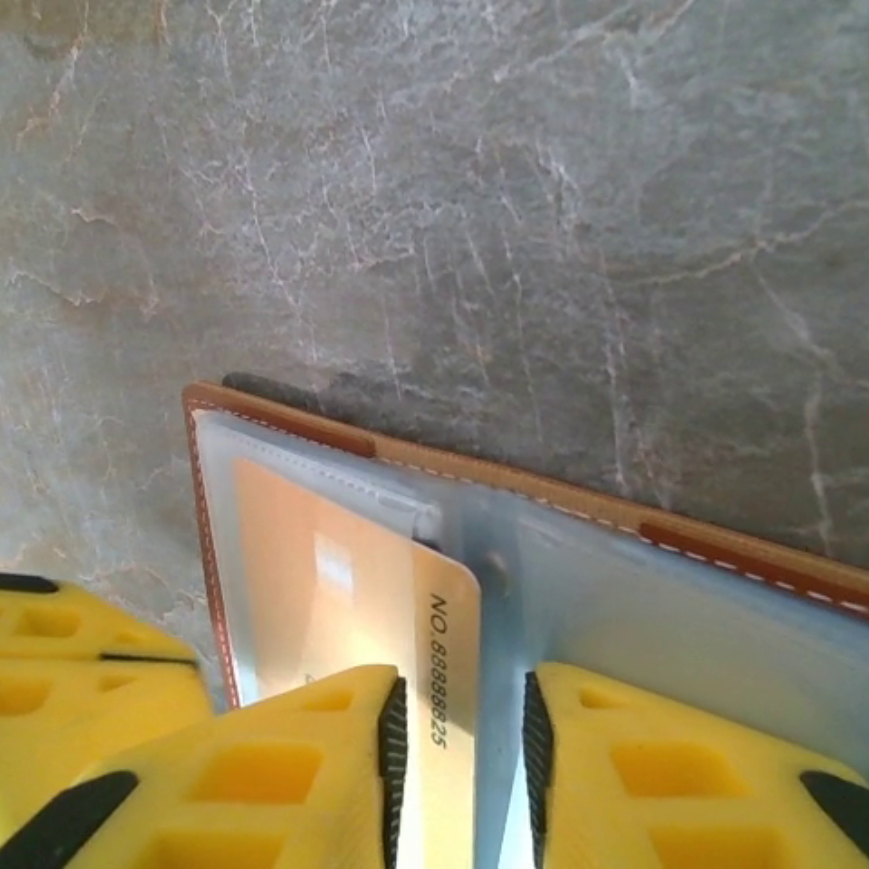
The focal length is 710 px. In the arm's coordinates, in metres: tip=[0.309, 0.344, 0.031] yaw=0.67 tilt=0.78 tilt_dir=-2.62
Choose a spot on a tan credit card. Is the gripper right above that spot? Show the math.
Tan credit card: at (442, 634)
Where the gripper would land: (487, 680)
Gap right in the image ≈ -0.009 m
Gap up in the image ≈ 0.003 m
Image right, in the arm's axes = (cos(yaw), sin(yaw)) = (cos(0.67), sin(0.67)) = (0.784, 0.621)
Image up, in the arm's axes = (-sin(yaw), cos(yaw)) = (-0.621, 0.784)
Move = gap right × image right + gap up × image up = -0.009 × (0.784, 0.621) + 0.003 × (-0.621, 0.784) = (-0.009, -0.003) m
Target = tip + move = (0.309, 0.344) + (-0.009, -0.003) = (0.300, 0.341) m
Length of the move = √((-0.009)² + (-0.003)²) = 0.009 m
Lined up (within 0.02 m)? 0.009 < 0.02, so yes
